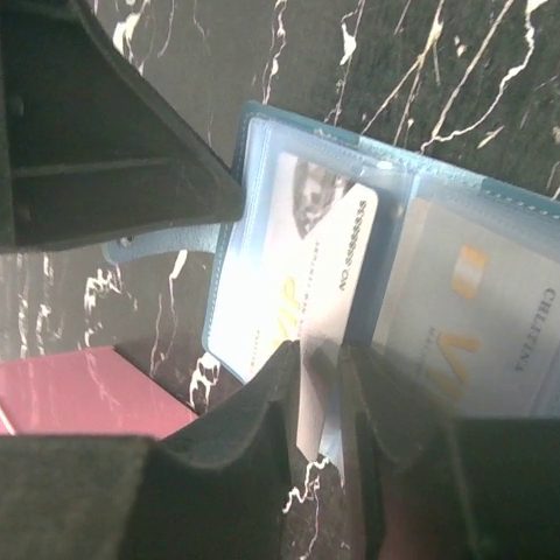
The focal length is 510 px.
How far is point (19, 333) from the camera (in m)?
0.47
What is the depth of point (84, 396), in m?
0.24
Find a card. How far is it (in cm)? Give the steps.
Location: (484, 306)
Edges: (440, 395), (511, 239)
Size in the image = sqrt((511 - 440)**2 + (395 - 239)**2) = 171 px
Actual size ~ 4.0 cm
Depth = focal length * actual size / size in the image = 510 * 4.0 / 171 = 11.9 cm
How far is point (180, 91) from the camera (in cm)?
22.3
